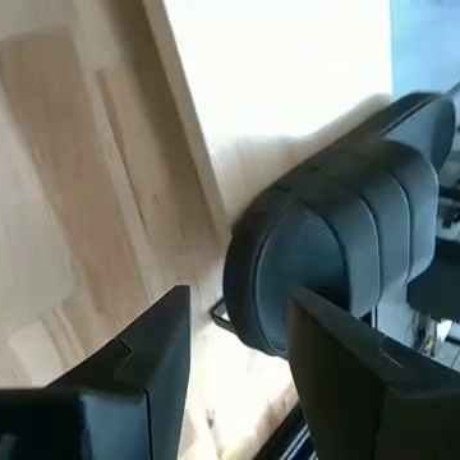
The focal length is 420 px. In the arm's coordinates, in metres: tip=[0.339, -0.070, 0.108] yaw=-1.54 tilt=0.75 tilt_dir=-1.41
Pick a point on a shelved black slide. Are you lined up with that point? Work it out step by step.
Shelved black slide: pixel (336, 256)
Where the gripper would land if lowered vertically: (52, 218)
Error right in the image ~ 0.112 m
Error up in the image ~ -0.022 m
Image right, in the arm's axes = (cos(yaw), sin(yaw)) = (cos(-1.54), sin(-1.54)) = (0.031, -1.000)
Image up, in the arm's axes = (-sin(yaw), cos(yaw)) = (1.000, 0.031)
Move = error right * image right + error up * image up = 0.112 * (0.031, -1.000) + (-0.022) * (1.000, 0.031) = (-0.019, -0.113) m
New position = tip + move = (0.339, -0.070) + (-0.019, -0.113) = (0.320, -0.183) m
Length of the move = sqrt((-0.019)**2 + (-0.113)**2) = 0.115 m
Lined up (within 0.02 m)? 0.115 >= 0.02, so no
